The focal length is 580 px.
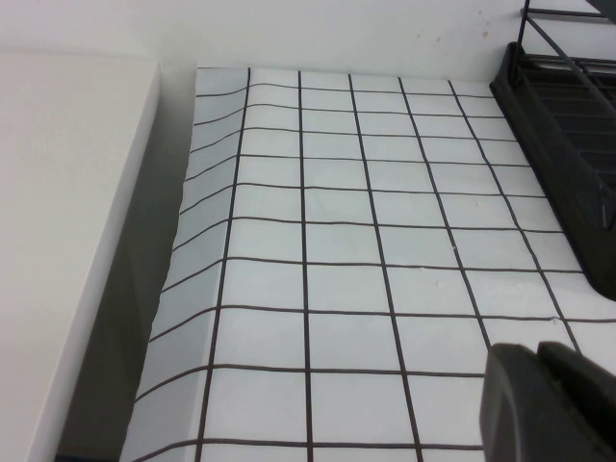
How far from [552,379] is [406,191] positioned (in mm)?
346

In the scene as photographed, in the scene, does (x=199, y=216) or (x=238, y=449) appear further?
(x=199, y=216)

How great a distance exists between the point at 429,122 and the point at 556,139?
0.115m

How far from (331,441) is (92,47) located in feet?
1.508

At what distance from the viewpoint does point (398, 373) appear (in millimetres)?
305

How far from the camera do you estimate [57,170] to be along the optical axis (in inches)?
16.53

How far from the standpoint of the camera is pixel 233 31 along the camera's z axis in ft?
1.834

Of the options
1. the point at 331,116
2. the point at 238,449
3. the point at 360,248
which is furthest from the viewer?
the point at 331,116

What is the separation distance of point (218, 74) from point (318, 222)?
24.5cm

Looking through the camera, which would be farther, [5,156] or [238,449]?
[5,156]

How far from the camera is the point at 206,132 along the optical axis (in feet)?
1.624

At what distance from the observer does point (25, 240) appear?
1.182ft

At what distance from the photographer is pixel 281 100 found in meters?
0.534

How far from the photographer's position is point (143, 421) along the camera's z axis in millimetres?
281

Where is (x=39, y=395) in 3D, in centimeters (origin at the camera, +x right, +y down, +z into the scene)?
(-12.6, 7.4, 27.6)

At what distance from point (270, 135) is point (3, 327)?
254 mm

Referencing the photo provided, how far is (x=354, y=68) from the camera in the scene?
1.921ft

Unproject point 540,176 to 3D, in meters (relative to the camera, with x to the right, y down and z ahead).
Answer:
(0.180, -0.047, 0.460)

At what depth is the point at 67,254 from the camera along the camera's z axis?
0.353m

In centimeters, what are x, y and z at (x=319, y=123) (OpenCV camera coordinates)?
(0.8, -9.8, 50.6)

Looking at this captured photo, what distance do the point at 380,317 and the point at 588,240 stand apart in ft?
0.517

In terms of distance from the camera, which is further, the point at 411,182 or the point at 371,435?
the point at 411,182

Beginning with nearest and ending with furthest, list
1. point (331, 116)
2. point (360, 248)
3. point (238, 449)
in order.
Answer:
point (238, 449), point (360, 248), point (331, 116)
